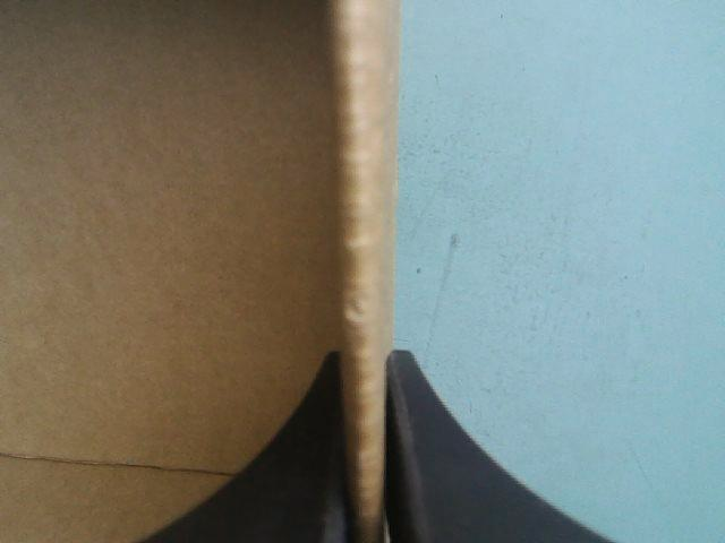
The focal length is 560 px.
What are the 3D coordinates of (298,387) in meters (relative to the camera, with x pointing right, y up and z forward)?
(-0.019, -0.043, 0.170)

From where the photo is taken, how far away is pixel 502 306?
0.415 m

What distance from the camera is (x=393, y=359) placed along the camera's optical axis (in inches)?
4.46

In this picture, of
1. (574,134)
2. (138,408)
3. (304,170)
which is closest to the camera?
(304,170)

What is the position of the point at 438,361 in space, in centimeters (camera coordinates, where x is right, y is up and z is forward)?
(5.5, -8.3, 40.2)

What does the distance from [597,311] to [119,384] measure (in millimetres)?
349

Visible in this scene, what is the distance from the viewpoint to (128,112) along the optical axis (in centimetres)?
15.0

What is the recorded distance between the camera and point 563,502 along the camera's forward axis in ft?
1.238

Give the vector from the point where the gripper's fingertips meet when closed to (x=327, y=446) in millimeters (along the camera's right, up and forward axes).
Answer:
(-6, 3, -41)

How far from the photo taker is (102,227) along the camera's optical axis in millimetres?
160

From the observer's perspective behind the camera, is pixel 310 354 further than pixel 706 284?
No

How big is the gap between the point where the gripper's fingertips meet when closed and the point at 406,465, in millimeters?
45

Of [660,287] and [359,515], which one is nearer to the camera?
[359,515]

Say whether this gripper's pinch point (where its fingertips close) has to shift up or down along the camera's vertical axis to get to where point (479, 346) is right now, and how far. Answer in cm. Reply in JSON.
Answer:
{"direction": "down", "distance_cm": 4.1}

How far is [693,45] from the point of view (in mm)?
488

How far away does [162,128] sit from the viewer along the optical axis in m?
0.150

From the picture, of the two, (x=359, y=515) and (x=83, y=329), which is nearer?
(x=359, y=515)

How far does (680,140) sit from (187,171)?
441mm

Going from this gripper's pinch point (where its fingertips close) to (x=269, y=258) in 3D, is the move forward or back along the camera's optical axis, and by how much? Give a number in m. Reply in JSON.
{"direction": "forward", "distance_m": 0.035}

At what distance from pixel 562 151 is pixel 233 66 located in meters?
0.367

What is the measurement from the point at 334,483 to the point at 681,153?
479mm

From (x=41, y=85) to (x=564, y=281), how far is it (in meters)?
0.369

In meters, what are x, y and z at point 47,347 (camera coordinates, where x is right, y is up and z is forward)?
(-0.098, -0.032, 0.175)

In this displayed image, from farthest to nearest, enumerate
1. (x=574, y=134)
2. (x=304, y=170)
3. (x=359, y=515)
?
(x=574, y=134)
(x=304, y=170)
(x=359, y=515)

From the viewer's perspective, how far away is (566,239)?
1.422 feet

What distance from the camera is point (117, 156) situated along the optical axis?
6.05 inches

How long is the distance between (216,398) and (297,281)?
0.155 ft
